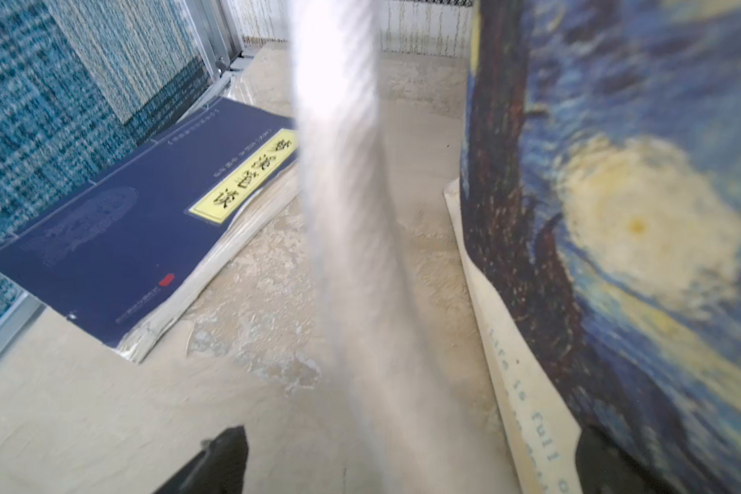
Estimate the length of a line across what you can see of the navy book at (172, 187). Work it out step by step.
Physical span ≈ 18.9 cm
Opposite edges: (56, 311), (251, 104)
Apparent span = √((251 − 56)² + (311 − 104)²) = 284 px
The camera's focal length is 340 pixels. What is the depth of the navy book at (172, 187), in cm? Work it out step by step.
Distance from the camera = focal length × physical span ÷ apparent span = 340 × 18.9 ÷ 284 = 22.6 cm
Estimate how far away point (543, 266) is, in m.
0.09
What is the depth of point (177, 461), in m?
0.14
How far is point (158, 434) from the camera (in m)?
0.15
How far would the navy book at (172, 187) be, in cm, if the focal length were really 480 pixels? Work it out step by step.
Distance from the camera = focal length × physical span ÷ apparent span = 480 × 18.9 ÷ 284 = 31.9 cm
